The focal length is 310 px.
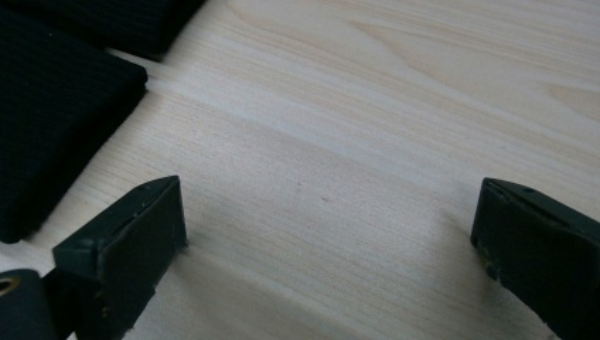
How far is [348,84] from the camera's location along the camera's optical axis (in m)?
0.132

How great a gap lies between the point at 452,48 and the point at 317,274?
0.118m

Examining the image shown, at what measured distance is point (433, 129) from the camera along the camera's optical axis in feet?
0.397

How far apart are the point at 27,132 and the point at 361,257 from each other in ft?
0.414

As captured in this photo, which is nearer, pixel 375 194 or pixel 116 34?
pixel 375 194

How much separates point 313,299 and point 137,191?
5.9 cm

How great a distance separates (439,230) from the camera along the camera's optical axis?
103 millimetres

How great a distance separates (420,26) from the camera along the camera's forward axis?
149 millimetres

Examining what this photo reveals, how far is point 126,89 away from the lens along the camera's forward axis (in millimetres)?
126

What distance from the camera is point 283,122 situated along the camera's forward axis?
0.123 meters

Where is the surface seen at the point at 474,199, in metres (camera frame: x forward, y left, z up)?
(0.108, -0.062, -0.010)

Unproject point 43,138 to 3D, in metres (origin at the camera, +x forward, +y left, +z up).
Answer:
(0.110, 0.092, 0.011)

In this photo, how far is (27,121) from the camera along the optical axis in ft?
0.371

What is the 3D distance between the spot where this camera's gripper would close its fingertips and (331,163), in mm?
10

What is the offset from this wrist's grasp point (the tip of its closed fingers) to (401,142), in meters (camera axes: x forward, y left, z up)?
(0.006, -0.030, 0.017)

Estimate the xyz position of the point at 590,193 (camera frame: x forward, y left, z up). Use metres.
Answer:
(0.108, -0.103, -0.008)

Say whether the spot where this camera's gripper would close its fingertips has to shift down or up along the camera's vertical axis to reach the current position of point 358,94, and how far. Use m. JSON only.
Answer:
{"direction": "up", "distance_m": 0.038}

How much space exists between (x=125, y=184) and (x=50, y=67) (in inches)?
2.46

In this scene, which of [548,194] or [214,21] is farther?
[214,21]

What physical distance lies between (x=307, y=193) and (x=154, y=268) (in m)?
0.055

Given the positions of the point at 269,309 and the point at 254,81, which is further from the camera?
the point at 254,81

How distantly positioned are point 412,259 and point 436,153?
4.2 cm

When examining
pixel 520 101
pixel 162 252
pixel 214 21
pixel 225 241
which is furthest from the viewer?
pixel 214 21

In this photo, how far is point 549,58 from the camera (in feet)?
0.451

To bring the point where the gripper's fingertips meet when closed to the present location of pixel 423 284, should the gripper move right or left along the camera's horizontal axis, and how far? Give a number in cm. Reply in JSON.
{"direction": "right", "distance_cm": 3.0}

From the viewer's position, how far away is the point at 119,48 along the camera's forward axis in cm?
14.1

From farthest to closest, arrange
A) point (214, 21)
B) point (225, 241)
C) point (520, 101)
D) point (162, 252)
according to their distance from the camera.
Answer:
point (214, 21) → point (520, 101) → point (225, 241) → point (162, 252)
